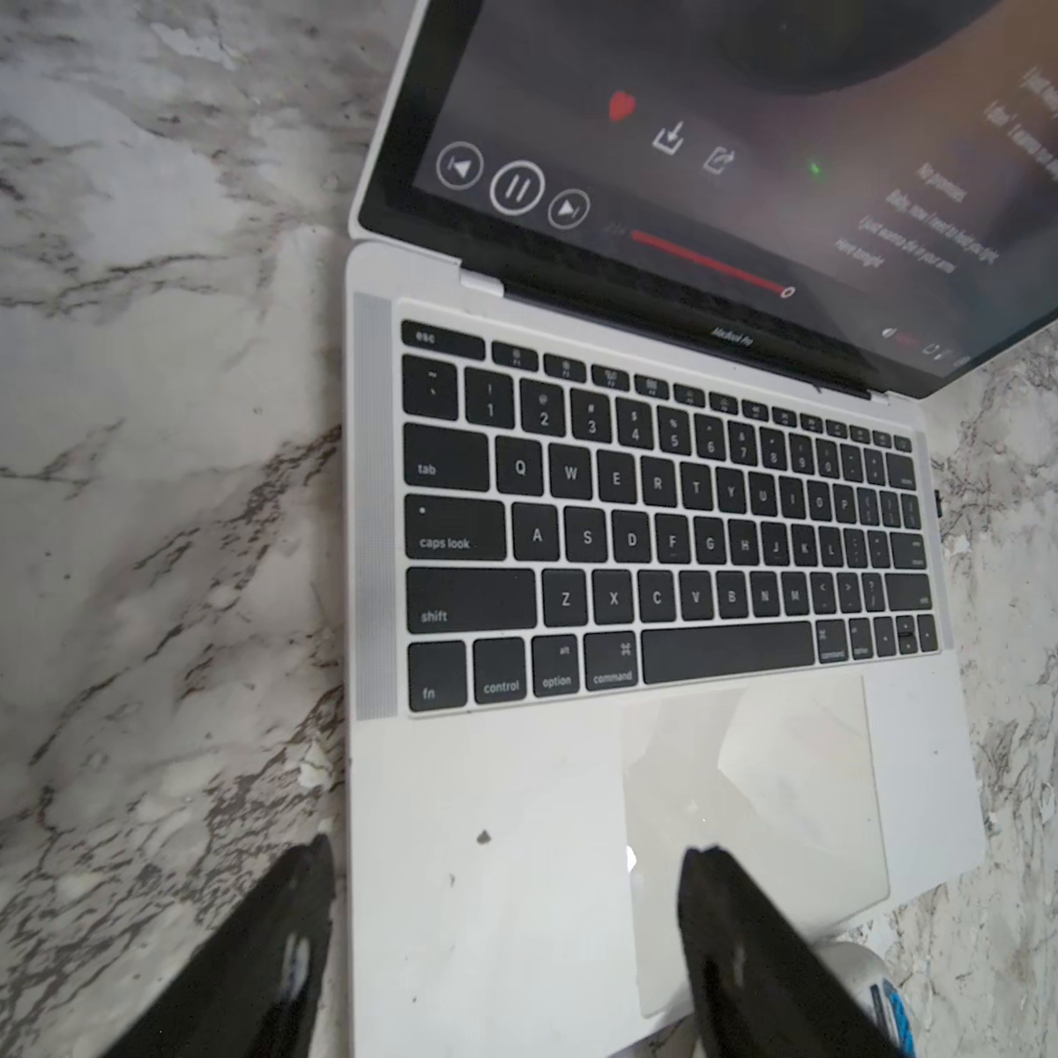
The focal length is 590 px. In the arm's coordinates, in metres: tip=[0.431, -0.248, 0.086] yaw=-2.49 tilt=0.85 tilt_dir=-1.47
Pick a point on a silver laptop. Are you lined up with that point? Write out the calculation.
Silver laptop: at (711, 222)
Going straight down, the gripper lands at: (374, 807)
Error right in the image ≈ 0.072 m
Error up in the image ≈ 0.147 m
Image right, in the arm's axes = (cos(yaw), sin(yaw)) = (cos(-2.49), sin(-2.49)) = (-0.795, -0.606)
Image up, in the arm's axes = (-sin(yaw), cos(yaw)) = (0.606, -0.795)
Move = error right × image right + error up × image up = 0.072 × (-0.795, -0.606) + 0.147 × (0.606, -0.795) = (0.032, -0.160) m
Goal = tip + move = (0.431, -0.248) + (0.032, -0.160) = (0.463, -0.408) m
Length of the move = √(0.032² + (-0.160)²) = 0.163 m
Lined up (within 0.02 m)? 0.163 ≥ 0.02, so no
